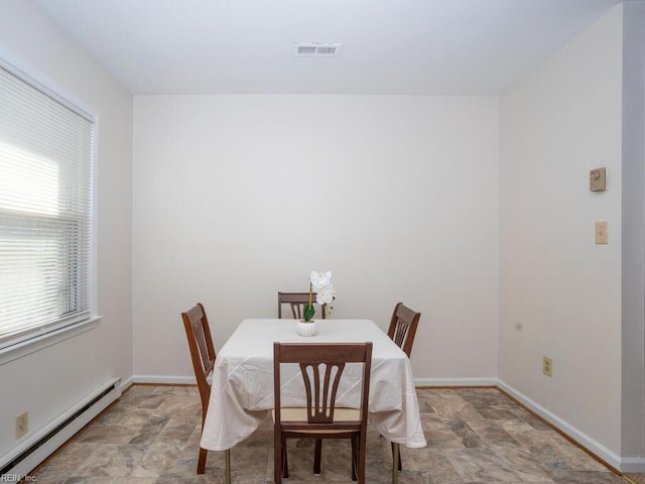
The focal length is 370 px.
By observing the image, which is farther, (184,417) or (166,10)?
(184,417)

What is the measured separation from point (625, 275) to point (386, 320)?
5.82 ft

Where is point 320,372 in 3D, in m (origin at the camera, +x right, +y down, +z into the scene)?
(-0.01, 0.66, 1.88)

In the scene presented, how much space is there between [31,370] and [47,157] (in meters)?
1.26

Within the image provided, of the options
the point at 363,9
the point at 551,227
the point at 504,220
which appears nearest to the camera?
the point at 363,9

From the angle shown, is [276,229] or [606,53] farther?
[276,229]

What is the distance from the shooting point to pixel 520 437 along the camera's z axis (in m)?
2.50

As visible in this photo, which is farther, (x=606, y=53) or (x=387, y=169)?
(x=387, y=169)

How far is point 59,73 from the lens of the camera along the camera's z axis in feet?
7.77

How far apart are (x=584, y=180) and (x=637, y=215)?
38 centimetres

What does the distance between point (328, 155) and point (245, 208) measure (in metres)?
0.89

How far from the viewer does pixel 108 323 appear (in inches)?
116

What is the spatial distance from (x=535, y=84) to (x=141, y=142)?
11.0 ft

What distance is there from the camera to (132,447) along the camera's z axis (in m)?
2.32

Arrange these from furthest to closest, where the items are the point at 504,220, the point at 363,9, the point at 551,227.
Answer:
1. the point at 504,220
2. the point at 551,227
3. the point at 363,9

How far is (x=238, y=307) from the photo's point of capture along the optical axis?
11.0 feet

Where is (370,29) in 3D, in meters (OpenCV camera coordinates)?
(0.31, -1.35, 2.38)

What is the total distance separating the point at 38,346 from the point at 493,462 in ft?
8.95

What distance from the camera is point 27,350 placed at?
2055 mm

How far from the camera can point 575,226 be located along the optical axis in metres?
2.48

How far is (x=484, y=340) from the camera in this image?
3.42m

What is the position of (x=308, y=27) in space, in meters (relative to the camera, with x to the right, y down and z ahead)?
(-0.09, -1.35, 2.36)

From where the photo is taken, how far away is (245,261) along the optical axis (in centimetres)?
337
